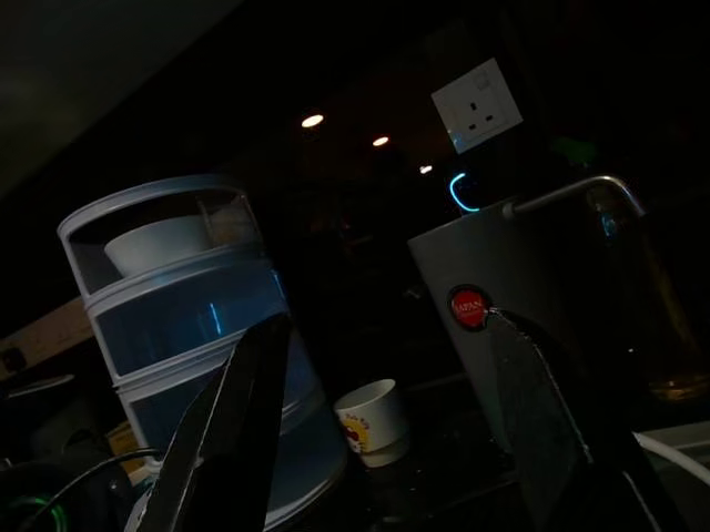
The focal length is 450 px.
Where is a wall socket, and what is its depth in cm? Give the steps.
Position in the image: (479, 102)
Edge pixels: (444, 123), (508, 90)
Apparent span = sqrt((508 - 444)^2 + (123 - 90)^2) = 72 px
True span: about 8.7 cm
Depth = focal length * true span / apparent span = 450 * 8.7 / 72 = 54.4 cm
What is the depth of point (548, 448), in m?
0.08
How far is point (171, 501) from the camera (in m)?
0.06
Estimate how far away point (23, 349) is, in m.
0.94
